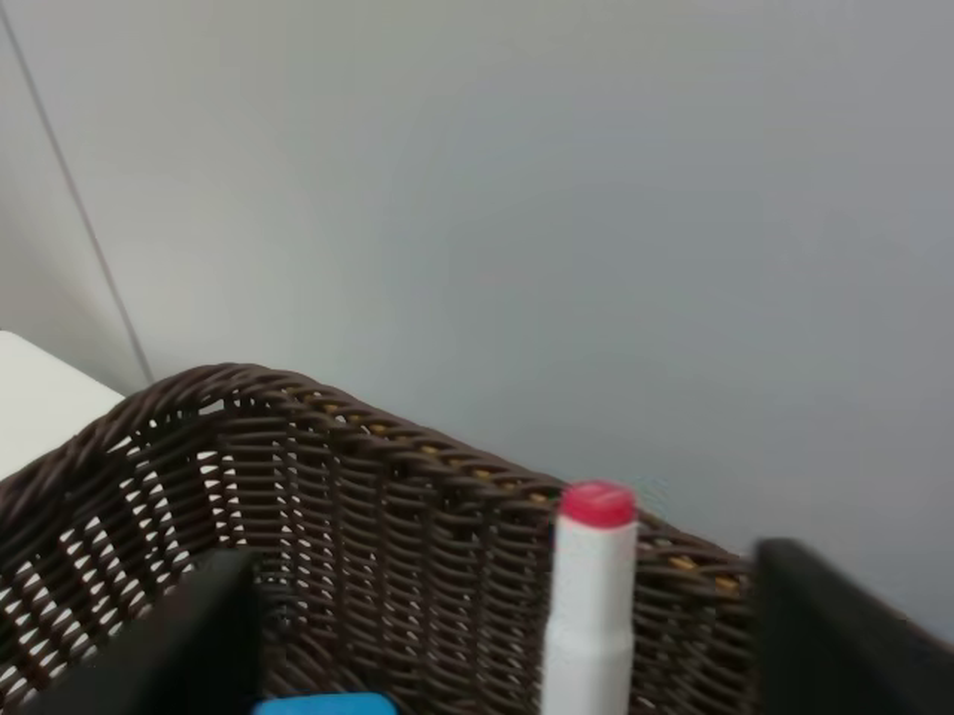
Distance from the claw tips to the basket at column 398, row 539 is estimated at 215 mm.
